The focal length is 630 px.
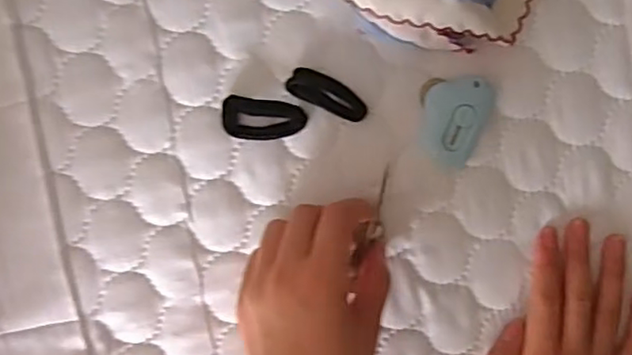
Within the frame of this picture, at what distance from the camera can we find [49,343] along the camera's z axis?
1.266ft

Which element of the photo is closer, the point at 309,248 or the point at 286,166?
the point at 309,248

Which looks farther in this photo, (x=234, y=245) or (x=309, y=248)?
(x=234, y=245)

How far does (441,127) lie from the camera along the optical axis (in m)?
0.354

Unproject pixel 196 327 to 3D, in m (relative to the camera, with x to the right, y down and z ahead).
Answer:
(-0.071, 0.089, 0.382)

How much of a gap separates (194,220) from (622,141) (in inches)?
10.13

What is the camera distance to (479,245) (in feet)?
1.214

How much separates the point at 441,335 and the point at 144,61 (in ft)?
0.783

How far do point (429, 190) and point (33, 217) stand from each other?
0.234m

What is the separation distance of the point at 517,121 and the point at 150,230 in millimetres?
227

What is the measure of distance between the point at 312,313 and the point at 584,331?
0.165m

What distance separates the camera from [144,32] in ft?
1.217

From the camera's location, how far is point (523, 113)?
1.187 ft

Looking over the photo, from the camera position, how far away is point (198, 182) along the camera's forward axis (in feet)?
1.241

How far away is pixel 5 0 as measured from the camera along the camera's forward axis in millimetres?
374

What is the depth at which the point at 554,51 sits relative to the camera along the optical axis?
35.7 cm

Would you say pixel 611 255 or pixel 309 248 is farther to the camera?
pixel 611 255

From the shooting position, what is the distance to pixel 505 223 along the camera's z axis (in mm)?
368

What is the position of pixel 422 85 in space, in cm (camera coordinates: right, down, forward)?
(6.2, -5.3, 36.2)

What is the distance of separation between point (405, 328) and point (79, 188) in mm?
211

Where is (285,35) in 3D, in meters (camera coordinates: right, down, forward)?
(-0.018, -0.083, 0.367)
